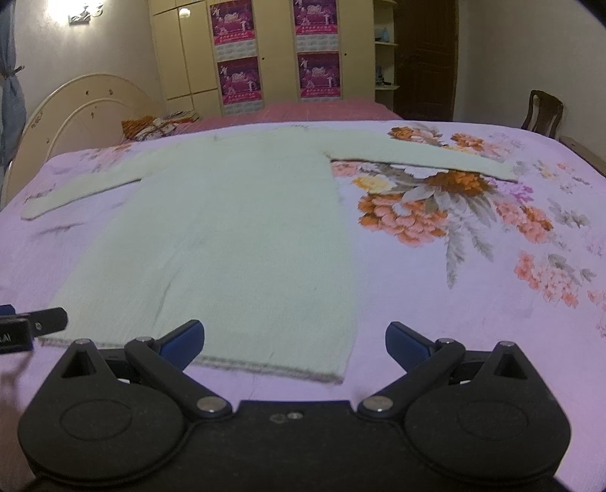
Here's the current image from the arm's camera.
> Find the depth of the bedspread at x=472, y=283.
About 0.213 metres
> Give the depth of the sweater at x=235, y=234 relative to the camera.
About 0.282 metres
> how far away is the surface at x=118, y=329 from the camera in this shot
About 0.198 metres
> Estimate depth: the surface at x=487, y=75.
About 2.026 metres
